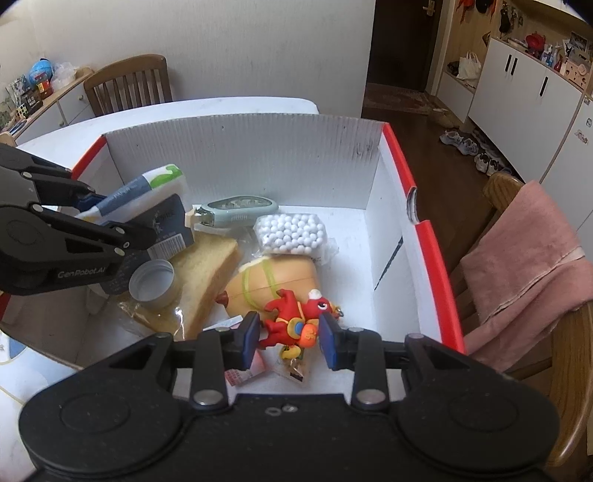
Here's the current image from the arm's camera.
Query: How far away does the tan plastic toy at pixel x=274, y=277 sit from the point where this was shot? In cm, please. Leave out the unit.
Result: 18
Query: How far away does the pale blue tape measure at pixel x=232, y=211 sit from the point where this was shot? In cm, please. Leave out the unit.
Result: 23
Query: How far away does the tissue pack at pixel x=148, y=185 sit from the point where this was shot? In cm, please. Leave out the unit.
Result: 18
Query: How far away does the cotton swab bag at pixel x=293, y=231 sit from the point where this was shot? In cm, please. Leave out the unit.
Result: 18
Query: How far away does the metal lid at pixel x=152, y=283 sit from the point where this was shot? In cm, please. Leave out the unit.
Result: 19
Query: How far away does the surface at x=306, y=266 sit from the point where this was shot? In cm, please. Leave out the unit.
Result: 19
Query: Which is nearer to the camera, would you say: the surface at x=382, y=111 or the surface at x=283, y=83?
Result: surface at x=283, y=83
